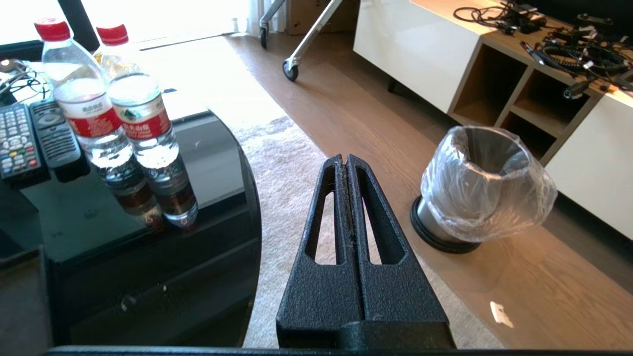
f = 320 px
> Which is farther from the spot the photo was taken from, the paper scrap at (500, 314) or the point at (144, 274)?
the paper scrap at (500, 314)
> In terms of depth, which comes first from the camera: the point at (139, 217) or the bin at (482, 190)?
the point at (139, 217)
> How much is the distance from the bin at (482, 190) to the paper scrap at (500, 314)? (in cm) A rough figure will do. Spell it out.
thirty-four centimetres
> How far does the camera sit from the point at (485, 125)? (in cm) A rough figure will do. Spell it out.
one hundred sixteen centimetres
